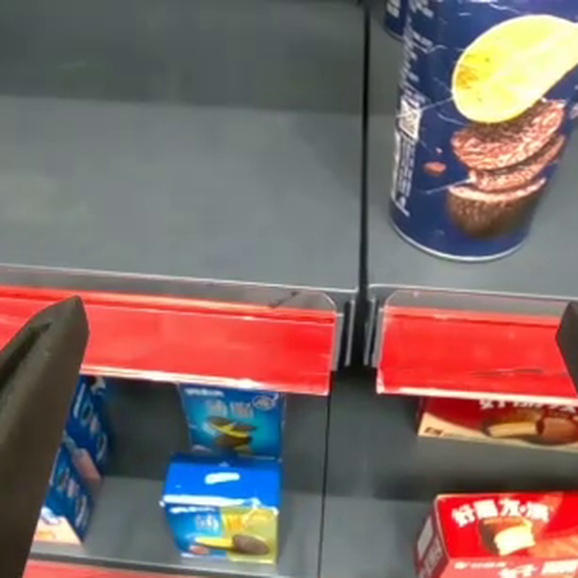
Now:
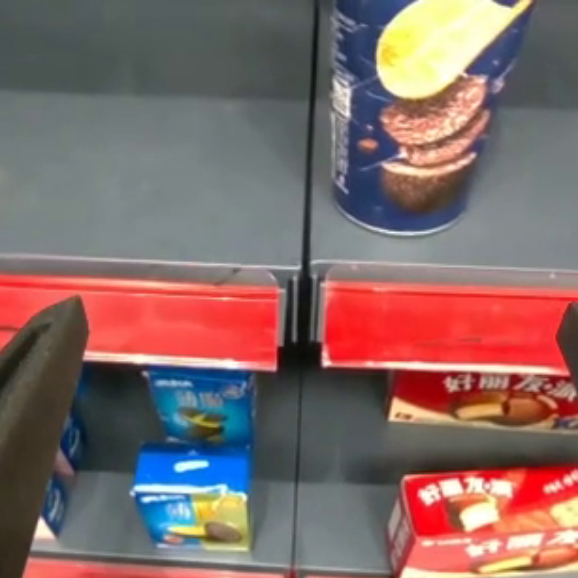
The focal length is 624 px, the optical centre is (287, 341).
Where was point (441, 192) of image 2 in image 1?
[506, 218]
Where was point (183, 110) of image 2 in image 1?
[233, 122]
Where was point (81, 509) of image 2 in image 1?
[107, 515]
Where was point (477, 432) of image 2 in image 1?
[509, 450]
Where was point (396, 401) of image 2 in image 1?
[427, 416]
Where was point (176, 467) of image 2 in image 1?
[207, 479]
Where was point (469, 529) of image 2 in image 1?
[504, 553]
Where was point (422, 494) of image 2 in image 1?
[456, 514]
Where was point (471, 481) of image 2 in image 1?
[506, 503]
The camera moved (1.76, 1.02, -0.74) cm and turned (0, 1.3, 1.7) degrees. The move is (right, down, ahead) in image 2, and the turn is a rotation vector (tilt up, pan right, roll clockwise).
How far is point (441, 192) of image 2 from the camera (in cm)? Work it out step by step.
In image 1: (506, 218)
Lens distortion: small
Without the rotation = (506, 218) rotated by (0, -1.3, -1.7) degrees = (487, 213)
Disparity in x = 487 − 441 = 46 px
Pixels from centre = 487 − 287 = 200 px
Depth = (focal length × move right − pixels from centre × move ahead) / disparity = (624 × 1.76 − 200 × (-0.74)) / 46 = (1098.24 − (-148)) / 46 = 1246.24 / 46 = 27.1 cm
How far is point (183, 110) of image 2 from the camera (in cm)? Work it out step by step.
In image 1: (233, 122)
Lens distortion: small
Without the rotation = (233, 122) rotated by (0, -1.3, -1.7) degrees = (212, 123)
Disparity in x = 212 − 183 = 29 px
Pixels from centre = 212 − 287 = -75 px
Depth = (focal length × move right − pixels from centre × move ahead) / disparity = (624 × 1.76 − (-75) × (-0.74)) / 29 = (1098.24 − 55.5) / 29 = 1042.74 / 29 = 36.0 cm
